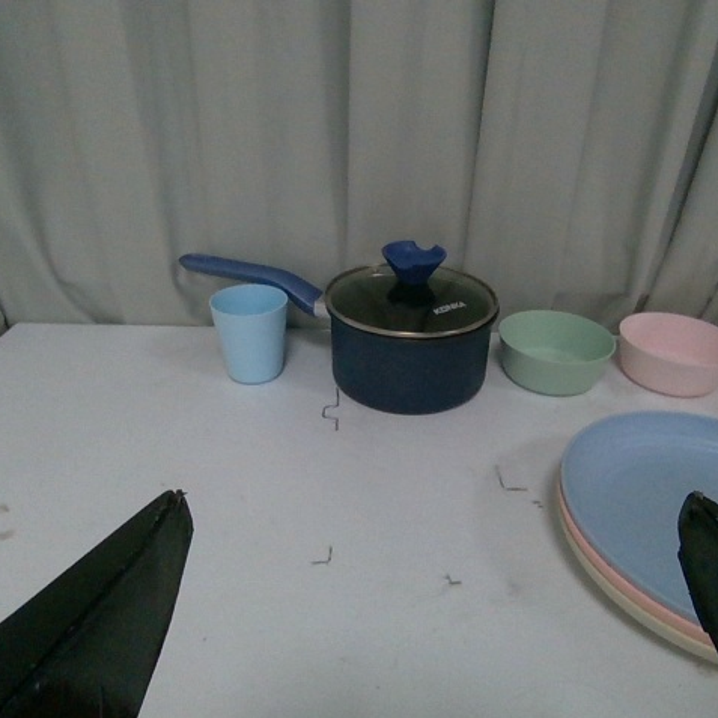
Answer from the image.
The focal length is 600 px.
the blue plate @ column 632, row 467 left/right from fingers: 20.9 cm to the right
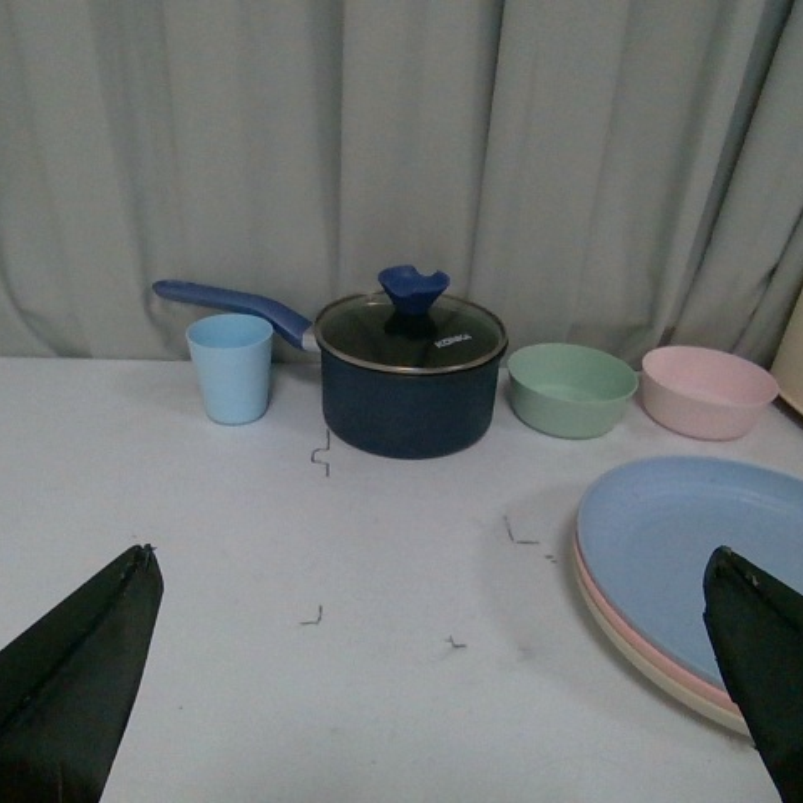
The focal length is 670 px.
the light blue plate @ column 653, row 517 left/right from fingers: 21.0 cm to the right
